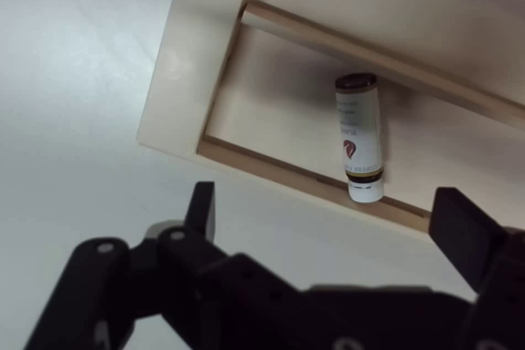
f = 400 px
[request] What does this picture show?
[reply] It shows a black gripper near a light wooden box or tray that has a small labelled bottle in it.
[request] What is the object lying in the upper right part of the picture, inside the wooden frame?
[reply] It is a small bottle with a pale label and a white cap.
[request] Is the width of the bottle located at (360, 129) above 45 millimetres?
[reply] No
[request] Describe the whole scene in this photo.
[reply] A small bottle with a pale label and a white cap lies in a light wooden box or tray, with its cap end over the near edge. The box sits on a plain, pale surface. The black fingers of a gripper reach in from the bottom of the picture.
